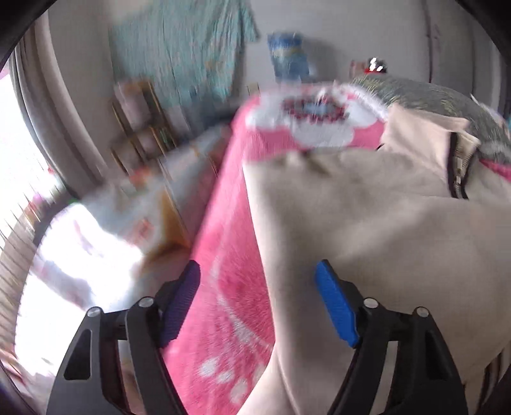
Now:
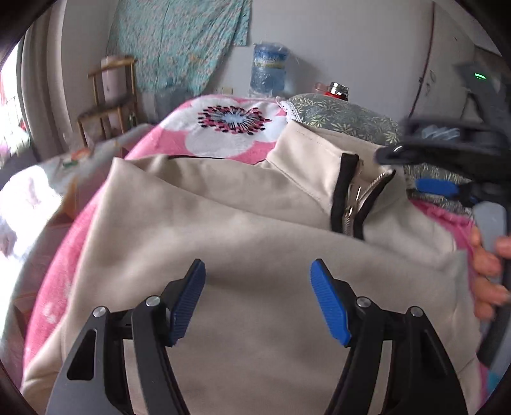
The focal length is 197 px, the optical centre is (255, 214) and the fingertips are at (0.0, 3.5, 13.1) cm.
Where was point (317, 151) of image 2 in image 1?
[425, 131]
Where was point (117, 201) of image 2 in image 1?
[286, 208]
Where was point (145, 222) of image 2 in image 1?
[330, 224]
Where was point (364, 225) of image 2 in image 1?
[465, 189]
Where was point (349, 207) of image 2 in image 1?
[456, 176]
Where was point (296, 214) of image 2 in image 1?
[431, 188]
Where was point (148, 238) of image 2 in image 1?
[343, 242]
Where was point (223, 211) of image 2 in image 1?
[389, 195]
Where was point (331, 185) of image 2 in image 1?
[443, 159]
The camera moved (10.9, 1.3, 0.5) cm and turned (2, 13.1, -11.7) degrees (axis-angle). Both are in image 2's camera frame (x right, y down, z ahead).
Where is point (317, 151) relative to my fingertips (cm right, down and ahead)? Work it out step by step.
In image 1: (425, 131)
Lens distortion: too large to triangulate
Depth by eye ≈ 19.0 cm
Right of the camera ≈ 6.4 cm
Down from the camera ≈ -6.6 cm
Offset = (right, down, depth) - fingertips = (6.4, -6.6, 19.0) - (0.0, 3.5, 13.1) = (6.4, -10.1, 5.9) cm
If I closed now, would that point be between the fingertips? no
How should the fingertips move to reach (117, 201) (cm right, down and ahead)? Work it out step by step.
In image 1: (286, 208)
Lens distortion: too large to triangulate
Depth by eye ≈ 14.8 cm
Right of the camera ≈ -12.7 cm
Down from the camera ≈ -1.2 cm
Offset = (right, down, depth) - fingertips = (-12.7, -1.2, 14.8) - (0.0, 3.5, 13.1) = (-12.7, -4.7, 1.7) cm
If I closed now, would that point be between the fingertips? no
